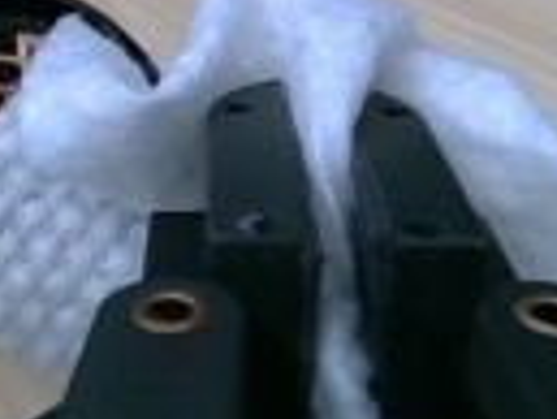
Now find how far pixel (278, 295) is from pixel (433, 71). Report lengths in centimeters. 5.1 centimetres.
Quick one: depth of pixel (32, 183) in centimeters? 9.8 centimetres.
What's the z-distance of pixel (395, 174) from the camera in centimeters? 8.5 centimetres.
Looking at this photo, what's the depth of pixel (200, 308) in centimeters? 7.0 centimetres.
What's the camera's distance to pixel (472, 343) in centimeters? 7.2 centimetres.
